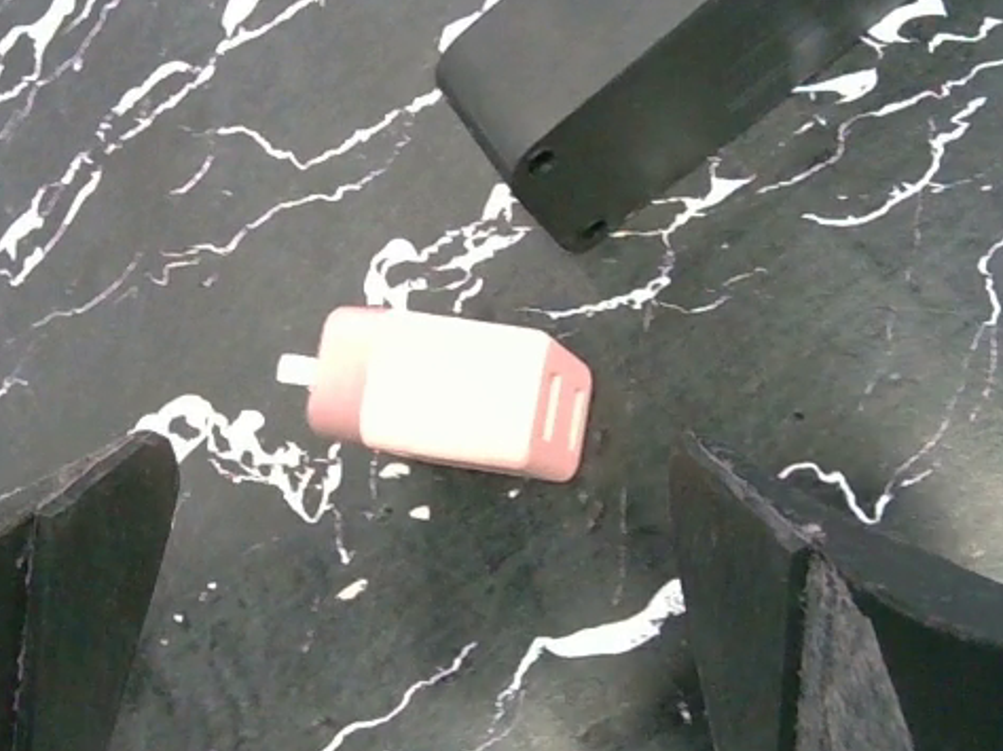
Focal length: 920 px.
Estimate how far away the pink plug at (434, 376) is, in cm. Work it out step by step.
True size: about 2.6 cm
Edge pixels: (422, 459), (444, 316)
Apparent size = sqrt((444 - 422)^2 + (459 - 316)^2) = 145 px
Depth = focal length * true size / apparent size = 920 * 2.6 / 145 = 16.5 cm
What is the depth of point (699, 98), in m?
0.178
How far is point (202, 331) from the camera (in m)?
0.243
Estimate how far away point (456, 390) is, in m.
0.165
